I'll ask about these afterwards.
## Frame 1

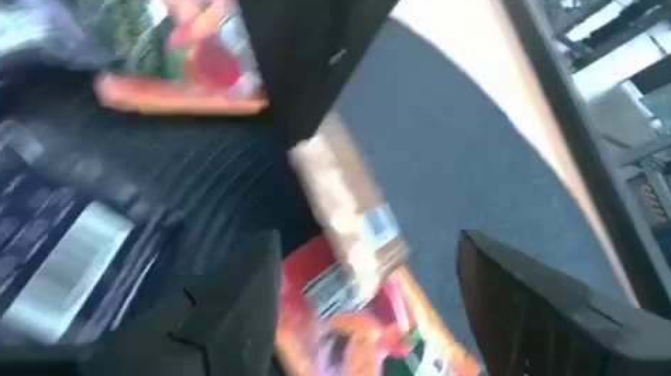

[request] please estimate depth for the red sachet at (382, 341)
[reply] About 154 millimetres from the camera.
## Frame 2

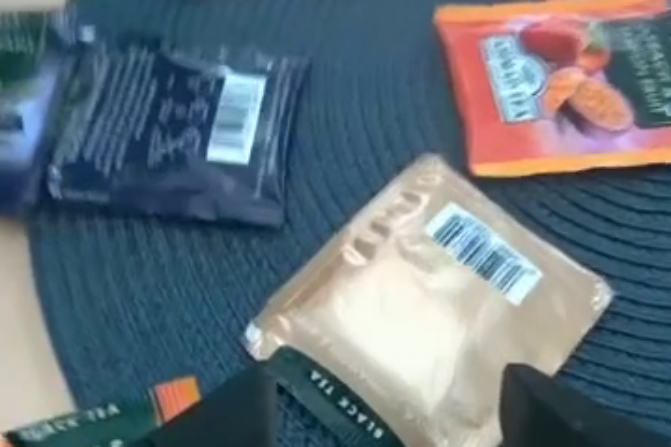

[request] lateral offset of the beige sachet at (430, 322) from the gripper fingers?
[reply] I'd say 14 millimetres right.
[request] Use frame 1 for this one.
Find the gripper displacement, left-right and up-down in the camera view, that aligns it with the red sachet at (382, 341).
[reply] The offset is 12 millimetres right and 50 millimetres down.
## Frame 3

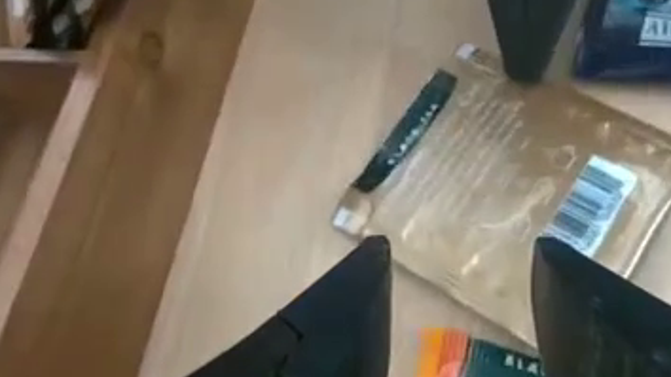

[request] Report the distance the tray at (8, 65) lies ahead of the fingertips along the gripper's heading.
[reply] Roughly 68 millimetres.
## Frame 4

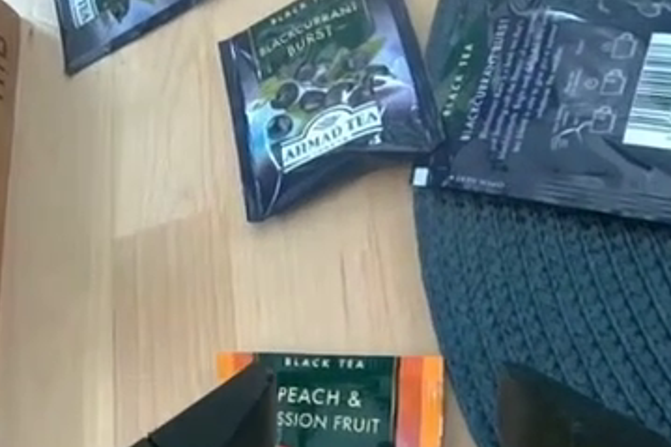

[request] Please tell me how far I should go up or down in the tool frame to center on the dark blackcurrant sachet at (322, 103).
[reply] Around 47 millimetres up, I think.
